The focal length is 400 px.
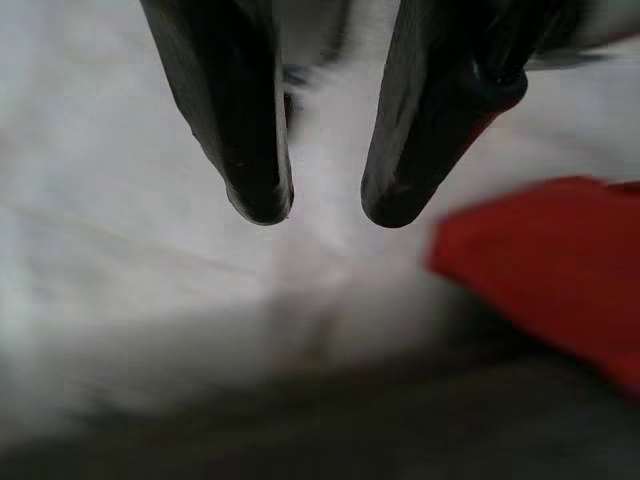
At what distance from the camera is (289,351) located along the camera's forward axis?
0.714m

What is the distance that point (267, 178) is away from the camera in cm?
7.5

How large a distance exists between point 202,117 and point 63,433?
86.6 cm

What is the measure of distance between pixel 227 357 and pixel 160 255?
0.750ft

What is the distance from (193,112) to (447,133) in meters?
0.040

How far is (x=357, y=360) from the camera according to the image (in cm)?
74.2

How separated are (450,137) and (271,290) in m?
0.618

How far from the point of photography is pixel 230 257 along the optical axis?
0.626 m

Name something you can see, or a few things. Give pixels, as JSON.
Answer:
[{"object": "pillow", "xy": [550, 270]}]

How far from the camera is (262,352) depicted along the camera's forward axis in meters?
0.710

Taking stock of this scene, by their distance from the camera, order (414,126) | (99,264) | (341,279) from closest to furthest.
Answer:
(414,126)
(99,264)
(341,279)

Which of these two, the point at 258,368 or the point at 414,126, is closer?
the point at 414,126

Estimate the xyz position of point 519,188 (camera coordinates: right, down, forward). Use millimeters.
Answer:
(372, -92, 745)

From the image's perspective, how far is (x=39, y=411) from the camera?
683mm

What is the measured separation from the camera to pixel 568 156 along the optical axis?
758 millimetres

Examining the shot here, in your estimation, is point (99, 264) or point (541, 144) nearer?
point (99, 264)

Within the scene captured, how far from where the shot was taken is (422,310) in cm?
75.0

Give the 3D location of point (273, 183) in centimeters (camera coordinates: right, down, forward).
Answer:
(-1.0, -1.1, 7.8)
